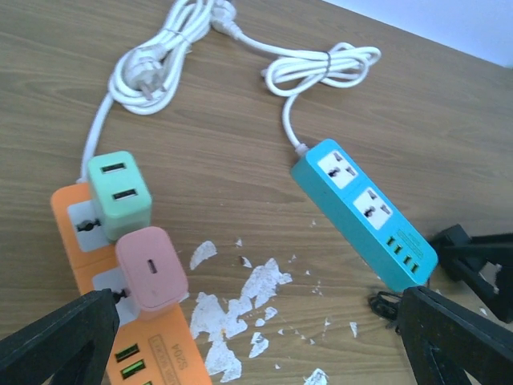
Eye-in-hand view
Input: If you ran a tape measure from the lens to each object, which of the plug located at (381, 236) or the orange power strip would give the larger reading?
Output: the plug
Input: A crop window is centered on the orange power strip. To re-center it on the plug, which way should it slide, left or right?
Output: right
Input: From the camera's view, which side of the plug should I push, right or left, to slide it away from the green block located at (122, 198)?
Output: left
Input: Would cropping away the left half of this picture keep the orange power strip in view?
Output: no
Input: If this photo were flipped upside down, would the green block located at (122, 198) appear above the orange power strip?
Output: no
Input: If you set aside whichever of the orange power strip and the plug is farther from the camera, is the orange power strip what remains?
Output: yes
